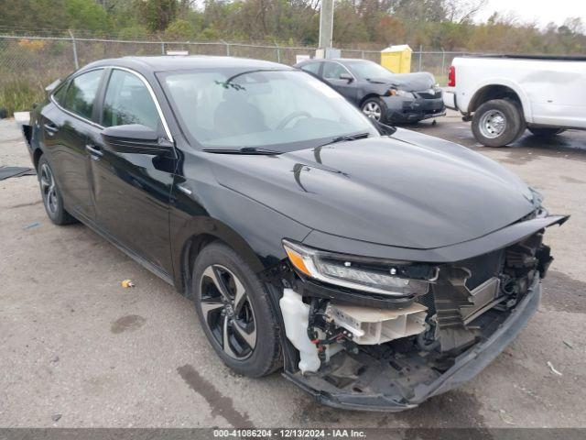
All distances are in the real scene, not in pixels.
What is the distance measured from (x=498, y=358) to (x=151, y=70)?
9.58ft

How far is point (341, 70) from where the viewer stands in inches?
455

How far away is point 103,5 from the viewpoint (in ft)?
138

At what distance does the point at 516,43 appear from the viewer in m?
39.8

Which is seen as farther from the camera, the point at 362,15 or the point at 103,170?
the point at 362,15

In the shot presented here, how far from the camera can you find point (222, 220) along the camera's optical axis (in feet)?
8.38

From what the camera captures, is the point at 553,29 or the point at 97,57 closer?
the point at 97,57

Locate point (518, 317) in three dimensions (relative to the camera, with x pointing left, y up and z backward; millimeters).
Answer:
(-1181, -510, -2623)

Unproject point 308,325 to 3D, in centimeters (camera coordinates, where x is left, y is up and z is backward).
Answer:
(-7, -47, -222)

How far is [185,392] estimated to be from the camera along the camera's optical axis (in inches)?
106

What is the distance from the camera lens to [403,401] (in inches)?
83.2

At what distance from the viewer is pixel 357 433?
2.39 meters

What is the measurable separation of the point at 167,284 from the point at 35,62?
1324 cm

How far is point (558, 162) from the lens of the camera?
7.86 meters

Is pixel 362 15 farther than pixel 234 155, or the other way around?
pixel 362 15

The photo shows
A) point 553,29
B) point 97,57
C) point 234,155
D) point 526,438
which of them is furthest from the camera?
point 553,29

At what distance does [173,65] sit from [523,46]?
42.6 metres

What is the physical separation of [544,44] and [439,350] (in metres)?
44.2

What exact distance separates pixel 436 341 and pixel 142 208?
2023 mm

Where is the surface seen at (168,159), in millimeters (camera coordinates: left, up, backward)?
(753, 361, -3018)

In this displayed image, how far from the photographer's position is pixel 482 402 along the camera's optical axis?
258 cm

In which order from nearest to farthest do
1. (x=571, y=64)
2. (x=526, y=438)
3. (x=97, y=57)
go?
(x=526, y=438) → (x=571, y=64) → (x=97, y=57)

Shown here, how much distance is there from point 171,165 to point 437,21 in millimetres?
49317
